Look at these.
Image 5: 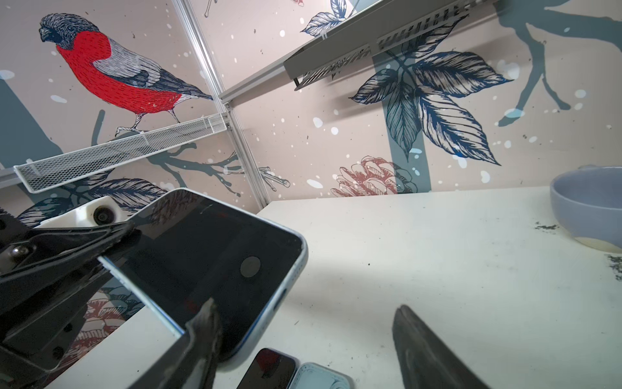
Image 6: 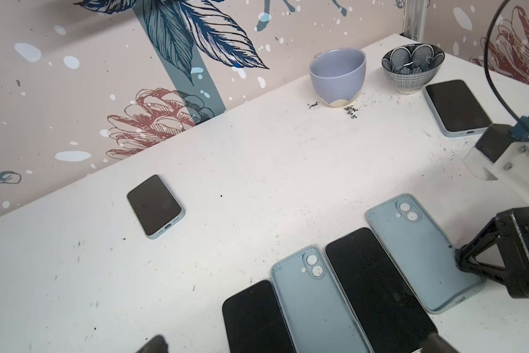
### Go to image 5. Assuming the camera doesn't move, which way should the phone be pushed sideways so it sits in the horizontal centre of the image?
right

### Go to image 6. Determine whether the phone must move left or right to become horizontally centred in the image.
left

